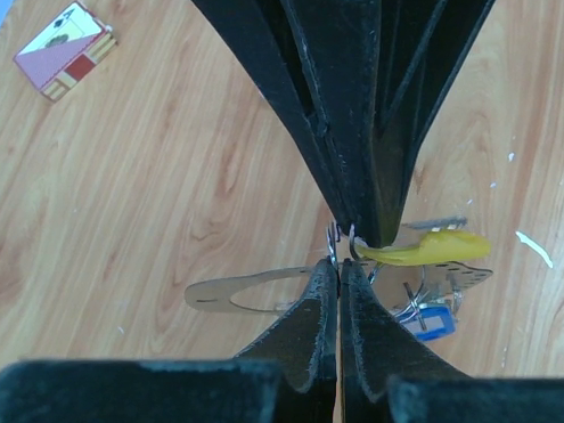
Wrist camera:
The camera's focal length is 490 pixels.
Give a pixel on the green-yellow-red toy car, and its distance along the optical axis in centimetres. no green-yellow-red toy car visible
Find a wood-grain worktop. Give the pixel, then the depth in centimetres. (138, 197), 45.3 cm
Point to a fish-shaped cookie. fish-shaped cookie not found
